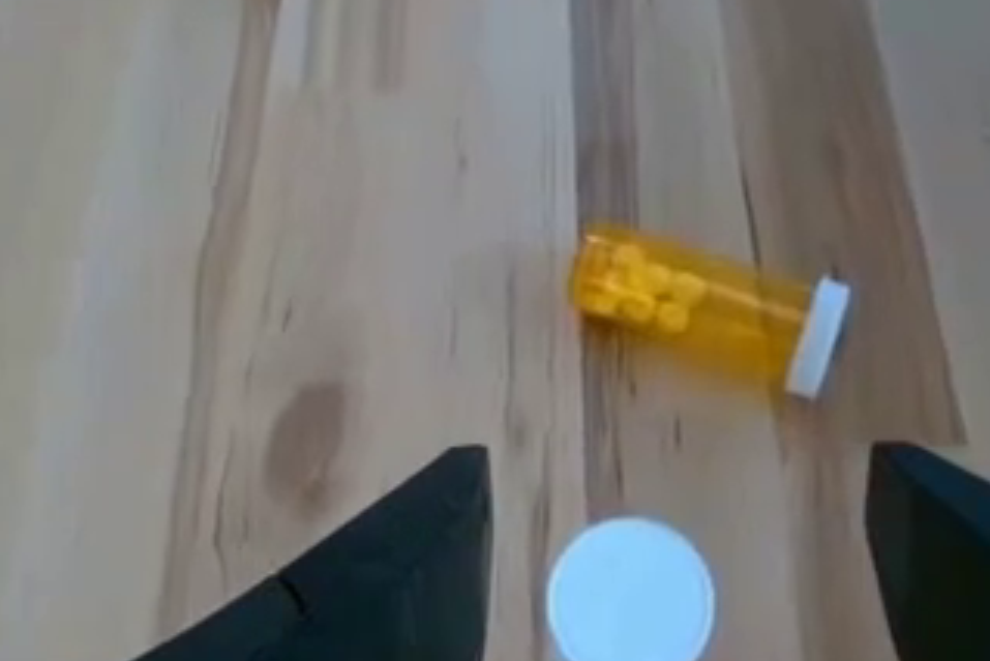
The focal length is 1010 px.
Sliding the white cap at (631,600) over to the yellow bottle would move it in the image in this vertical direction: up.
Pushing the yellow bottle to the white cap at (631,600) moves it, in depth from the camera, closer
